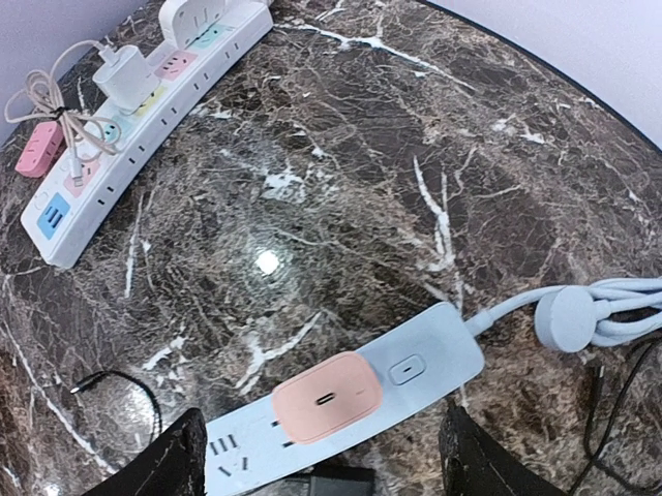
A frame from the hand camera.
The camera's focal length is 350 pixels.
Determine if the blue strip seen at (x=445, y=357) sits right or left of the salmon plug seen at (x=328, y=397) in the picture.
right
Determine whether a 5 centimetres forward translation of the gripper moves the fingertips beyond the point level with the blue strip seen at (x=445, y=357).
nope
Would the gripper fingertips overshoot the salmon plug seen at (x=328, y=397) given a forward move of 2 centimetres?
nope
